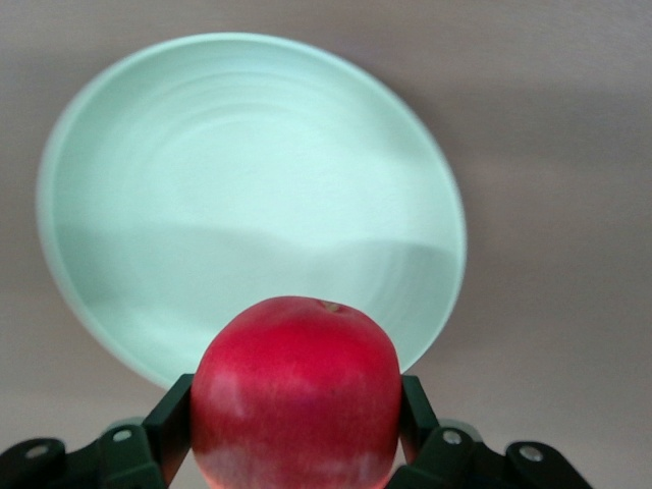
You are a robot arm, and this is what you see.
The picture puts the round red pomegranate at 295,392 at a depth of 11.9 centimeters.
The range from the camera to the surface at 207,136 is 20.5 centimeters.
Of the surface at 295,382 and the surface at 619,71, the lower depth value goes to the surface at 295,382.
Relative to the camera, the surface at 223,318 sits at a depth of 25.6 centimeters.
